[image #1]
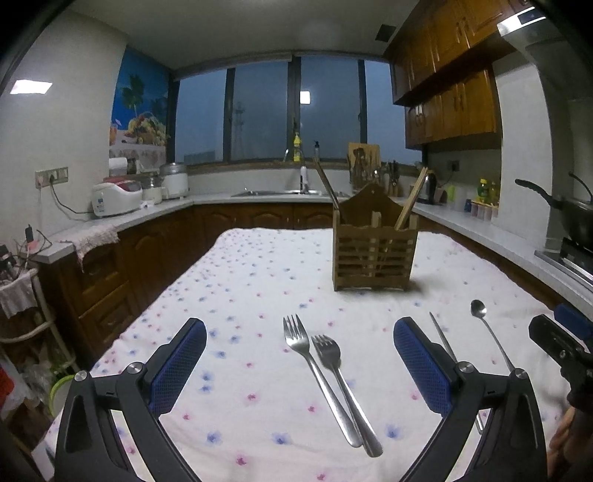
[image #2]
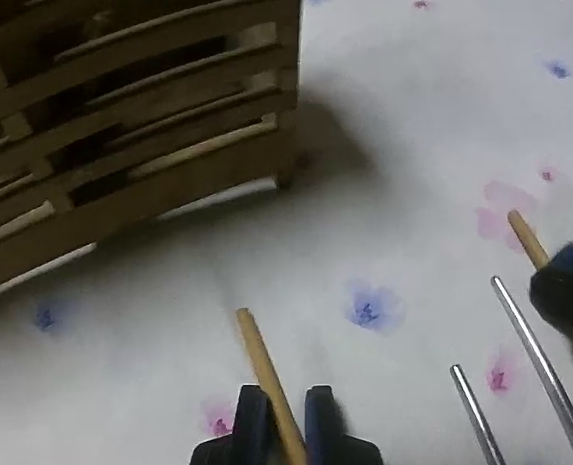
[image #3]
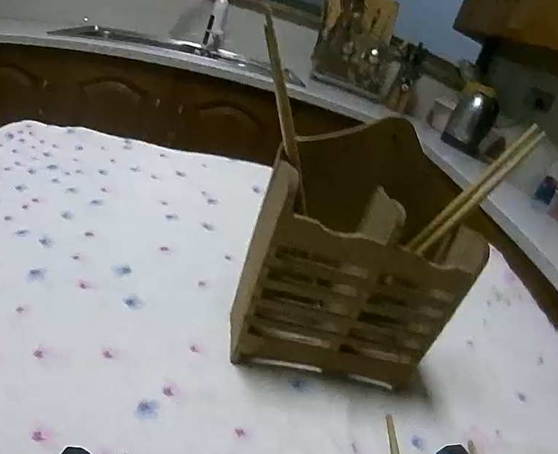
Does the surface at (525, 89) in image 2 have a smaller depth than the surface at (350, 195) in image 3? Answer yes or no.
yes
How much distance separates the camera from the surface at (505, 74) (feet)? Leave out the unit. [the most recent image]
6
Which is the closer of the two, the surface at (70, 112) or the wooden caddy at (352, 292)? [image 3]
wooden caddy at (352, 292)
